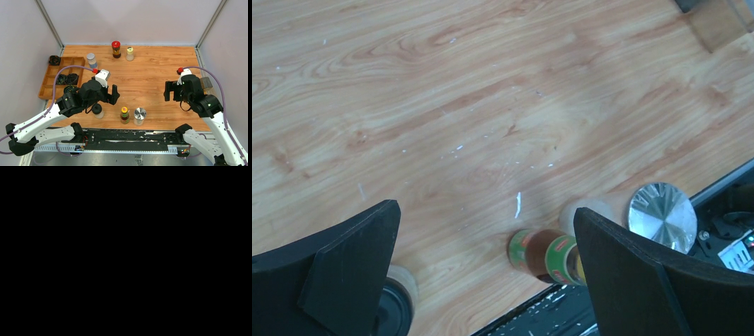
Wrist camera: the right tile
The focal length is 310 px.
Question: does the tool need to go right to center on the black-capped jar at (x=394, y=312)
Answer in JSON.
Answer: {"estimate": false}

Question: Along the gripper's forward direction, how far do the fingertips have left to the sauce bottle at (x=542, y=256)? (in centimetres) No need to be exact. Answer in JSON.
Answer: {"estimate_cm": 4}

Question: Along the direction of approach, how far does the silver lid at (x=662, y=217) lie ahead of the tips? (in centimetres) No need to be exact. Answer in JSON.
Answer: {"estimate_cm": 6}

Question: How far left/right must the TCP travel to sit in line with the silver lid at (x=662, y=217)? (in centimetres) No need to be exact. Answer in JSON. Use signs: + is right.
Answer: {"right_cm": 15}

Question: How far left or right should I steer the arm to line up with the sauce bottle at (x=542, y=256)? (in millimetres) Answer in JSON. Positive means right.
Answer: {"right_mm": 50}

